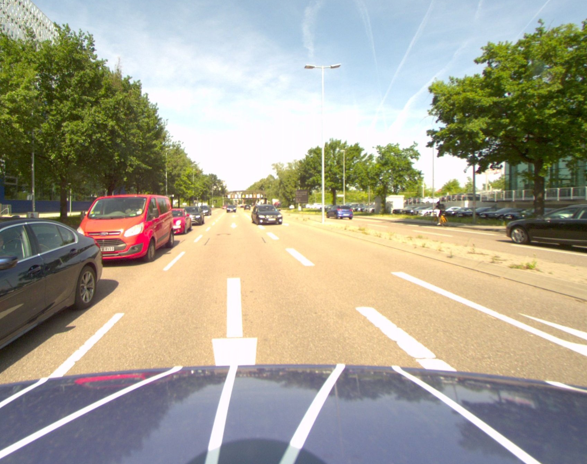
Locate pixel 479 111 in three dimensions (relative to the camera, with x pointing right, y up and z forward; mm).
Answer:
(11705, 7919, 22602)

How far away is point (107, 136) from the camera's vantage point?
961 inches

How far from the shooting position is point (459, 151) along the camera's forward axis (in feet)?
71.3

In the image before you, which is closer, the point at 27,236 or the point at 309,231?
the point at 27,236

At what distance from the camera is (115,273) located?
742 centimetres

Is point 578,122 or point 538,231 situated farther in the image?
point 578,122

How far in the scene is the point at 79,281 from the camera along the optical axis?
4.20 meters

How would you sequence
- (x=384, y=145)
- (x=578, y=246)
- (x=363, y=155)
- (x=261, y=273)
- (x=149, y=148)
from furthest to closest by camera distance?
(x=363, y=155) > (x=384, y=145) > (x=149, y=148) > (x=578, y=246) > (x=261, y=273)

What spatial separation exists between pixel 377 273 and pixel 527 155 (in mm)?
21448

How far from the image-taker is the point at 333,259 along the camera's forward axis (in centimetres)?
950

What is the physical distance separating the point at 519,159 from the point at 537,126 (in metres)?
5.79

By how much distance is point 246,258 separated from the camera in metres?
9.67

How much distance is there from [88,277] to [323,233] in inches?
514

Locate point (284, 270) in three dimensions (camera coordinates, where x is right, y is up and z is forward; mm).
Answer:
(-283, -934, 7890)

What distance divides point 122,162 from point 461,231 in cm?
2525

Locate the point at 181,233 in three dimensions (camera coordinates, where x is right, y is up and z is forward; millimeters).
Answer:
(-5951, -115, 15875)

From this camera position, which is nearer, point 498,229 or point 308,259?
point 308,259

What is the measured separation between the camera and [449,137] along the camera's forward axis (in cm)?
2333

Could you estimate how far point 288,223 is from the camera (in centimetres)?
2524

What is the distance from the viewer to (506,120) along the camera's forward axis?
907 inches

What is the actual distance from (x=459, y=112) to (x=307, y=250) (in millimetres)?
15105

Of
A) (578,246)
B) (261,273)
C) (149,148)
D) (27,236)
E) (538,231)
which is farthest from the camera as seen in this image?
(149,148)

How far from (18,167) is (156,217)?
733 inches
